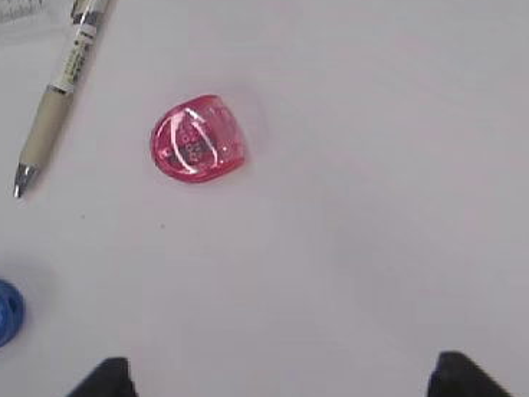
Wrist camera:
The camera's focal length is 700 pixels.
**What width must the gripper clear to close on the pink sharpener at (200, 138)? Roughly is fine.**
4 centimeters

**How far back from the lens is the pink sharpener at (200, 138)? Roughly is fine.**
32 centimeters

